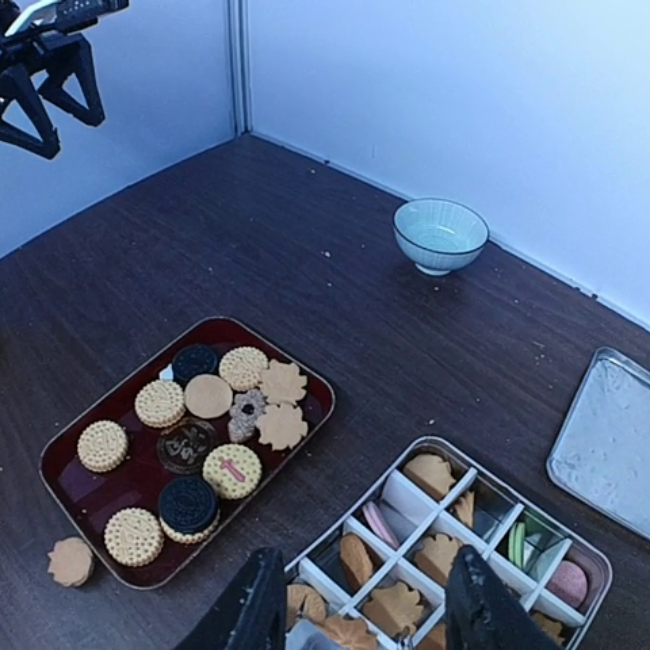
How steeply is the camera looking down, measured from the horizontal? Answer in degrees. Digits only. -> 47
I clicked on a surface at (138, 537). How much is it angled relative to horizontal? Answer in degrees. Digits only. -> 1
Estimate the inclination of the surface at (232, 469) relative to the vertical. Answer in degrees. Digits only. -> 87
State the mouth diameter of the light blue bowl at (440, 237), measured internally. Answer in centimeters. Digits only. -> 10.4
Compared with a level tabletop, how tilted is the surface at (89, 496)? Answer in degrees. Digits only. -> 1
